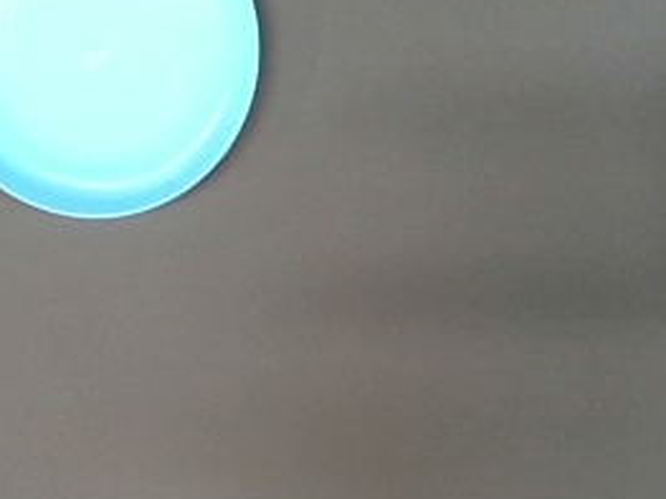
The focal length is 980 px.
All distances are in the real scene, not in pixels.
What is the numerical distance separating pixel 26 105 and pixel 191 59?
0.319ft

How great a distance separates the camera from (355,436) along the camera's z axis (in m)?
0.61

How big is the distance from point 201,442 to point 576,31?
32.4cm

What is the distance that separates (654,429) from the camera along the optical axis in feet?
2.04

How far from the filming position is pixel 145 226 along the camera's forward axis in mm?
572

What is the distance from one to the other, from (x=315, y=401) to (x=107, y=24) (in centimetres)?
25.5

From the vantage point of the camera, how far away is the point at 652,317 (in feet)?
1.98

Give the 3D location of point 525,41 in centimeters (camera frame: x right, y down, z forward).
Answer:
(10.3, -11.3, 56.0)

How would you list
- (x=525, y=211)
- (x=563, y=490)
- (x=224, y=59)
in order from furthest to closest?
(x=563, y=490) > (x=525, y=211) > (x=224, y=59)

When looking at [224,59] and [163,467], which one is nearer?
[224,59]

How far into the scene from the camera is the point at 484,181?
0.58 m

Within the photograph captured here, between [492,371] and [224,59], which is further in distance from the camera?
[492,371]

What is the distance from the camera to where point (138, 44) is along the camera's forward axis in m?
0.54

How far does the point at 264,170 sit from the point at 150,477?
21.0cm

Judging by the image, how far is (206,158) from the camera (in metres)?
0.55

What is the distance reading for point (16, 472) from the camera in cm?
60.6

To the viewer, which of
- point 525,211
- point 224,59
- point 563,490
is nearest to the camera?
point 224,59

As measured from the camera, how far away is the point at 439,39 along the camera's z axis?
55.6cm

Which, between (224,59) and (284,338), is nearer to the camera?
(224,59)

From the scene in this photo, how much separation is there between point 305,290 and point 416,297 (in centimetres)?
6.6

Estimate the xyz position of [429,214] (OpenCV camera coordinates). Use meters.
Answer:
(0.054, -0.020, 0.581)

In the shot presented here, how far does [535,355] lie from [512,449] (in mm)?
63

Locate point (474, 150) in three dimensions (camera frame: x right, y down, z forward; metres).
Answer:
(0.078, -0.055, 0.573)
